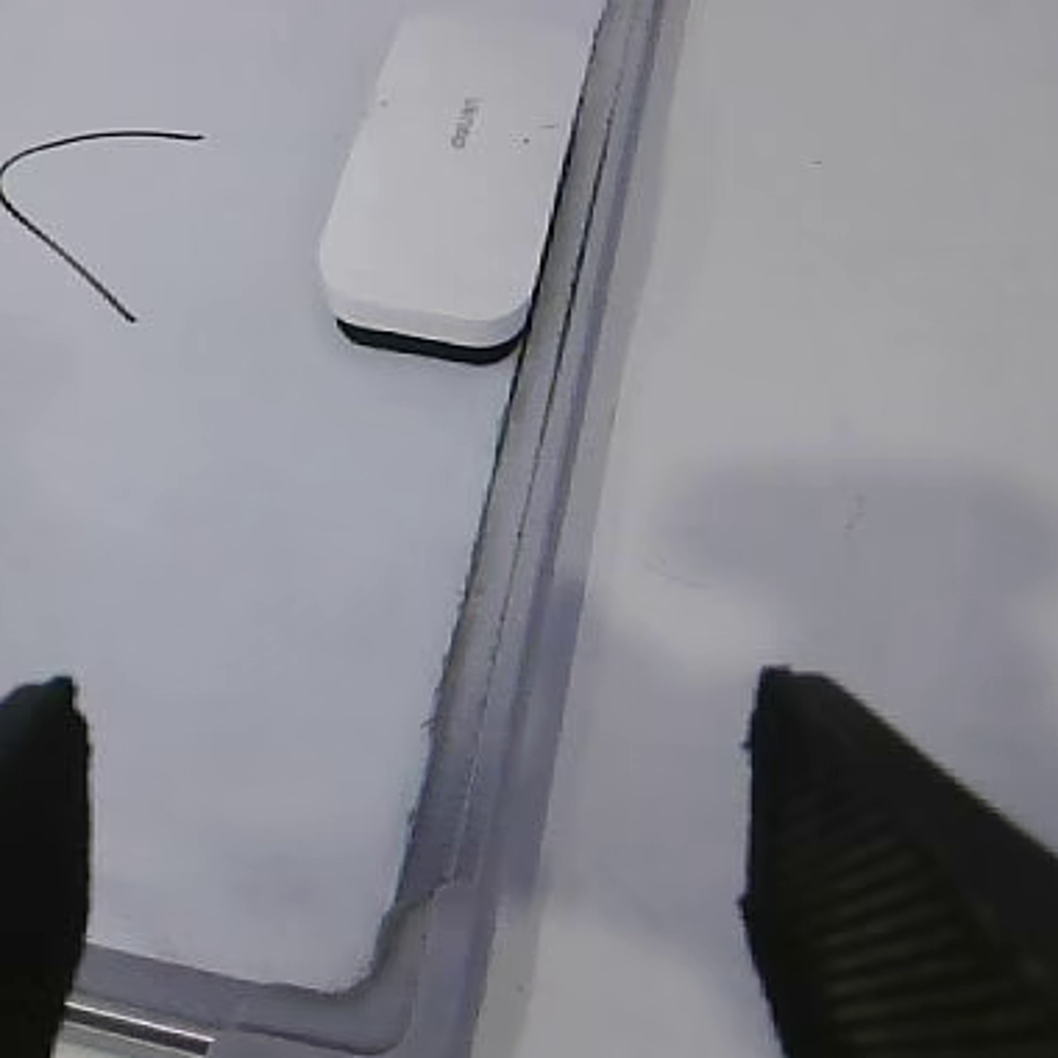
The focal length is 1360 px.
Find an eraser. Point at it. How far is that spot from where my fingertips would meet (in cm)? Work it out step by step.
Where the fingertips would meet: at (413, 767), depth ≈ 12.1 cm
Eraser: at (460, 179), depth ≈ 43.0 cm
Forward = object depth - fingertip depth = 43.0 - 12.1 = 30.9 cm
Right of the fingertips ≈ 1.2 cm
Down from the fingertips ≈ -12.1 cm
Straight-line distance = sqrt(forward^2 + right^2 + down^2) = sqrt(30.9^2 + 1.2^2 + (-12.1)^2) = 33.2 cm
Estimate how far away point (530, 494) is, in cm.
38.1
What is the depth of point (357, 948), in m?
0.30
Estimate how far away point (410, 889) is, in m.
0.31
